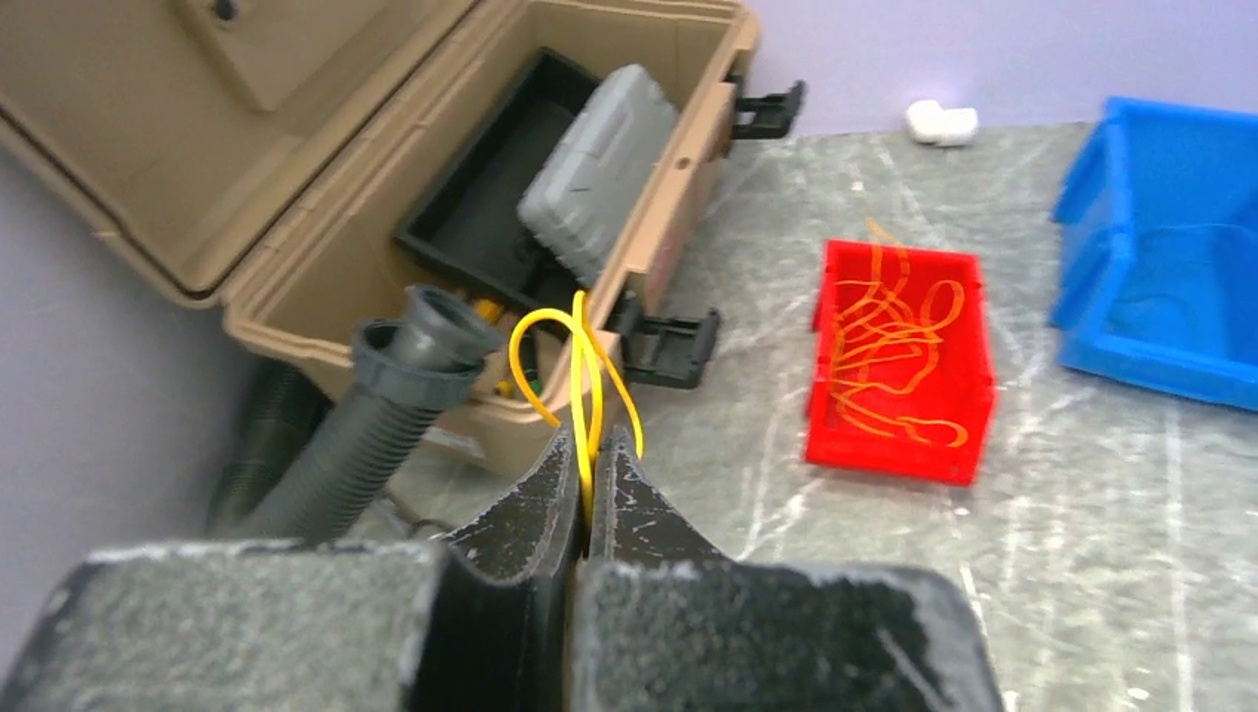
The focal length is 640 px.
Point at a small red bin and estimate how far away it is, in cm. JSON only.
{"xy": [954, 393], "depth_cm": 48.9}
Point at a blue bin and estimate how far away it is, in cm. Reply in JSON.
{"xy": [1154, 310], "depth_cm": 55.5}
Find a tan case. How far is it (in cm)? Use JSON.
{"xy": [242, 140], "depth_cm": 42.8}
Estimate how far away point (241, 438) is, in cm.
49.4
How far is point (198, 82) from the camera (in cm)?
39.2
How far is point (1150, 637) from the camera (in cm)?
41.6
